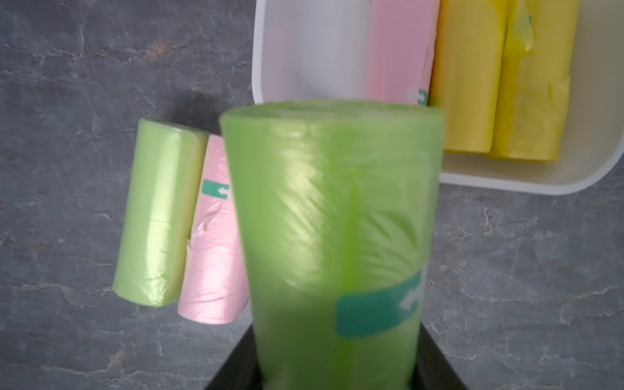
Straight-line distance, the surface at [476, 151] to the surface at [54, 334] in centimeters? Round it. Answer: 38
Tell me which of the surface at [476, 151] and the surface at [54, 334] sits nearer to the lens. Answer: surface at [476, 151]
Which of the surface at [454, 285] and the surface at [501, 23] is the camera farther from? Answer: surface at [454, 285]
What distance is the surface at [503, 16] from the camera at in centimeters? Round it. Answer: 16
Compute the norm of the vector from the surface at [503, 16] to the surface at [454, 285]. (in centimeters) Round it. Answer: 21
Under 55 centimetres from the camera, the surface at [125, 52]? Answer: yes
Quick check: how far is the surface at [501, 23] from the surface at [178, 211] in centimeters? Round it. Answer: 26
